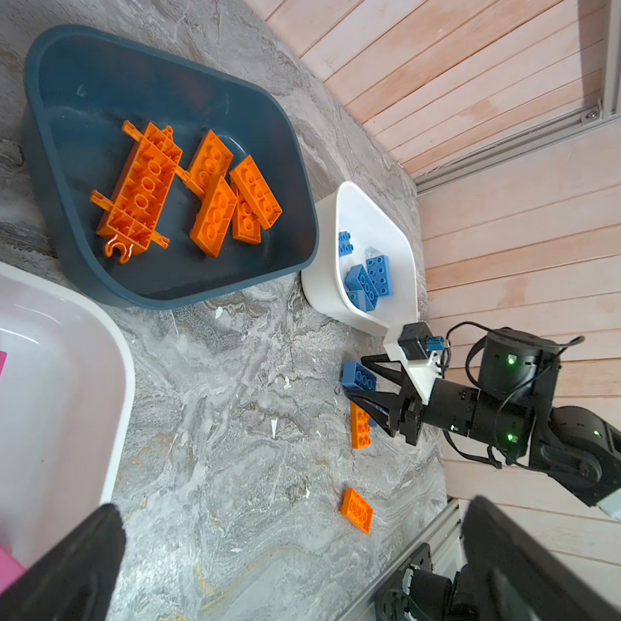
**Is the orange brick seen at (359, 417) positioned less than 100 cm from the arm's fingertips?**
Yes.

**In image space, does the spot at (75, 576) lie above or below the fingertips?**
Below.

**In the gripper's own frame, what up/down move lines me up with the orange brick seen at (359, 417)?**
Down by 25.1 cm.

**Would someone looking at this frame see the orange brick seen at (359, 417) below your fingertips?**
No.

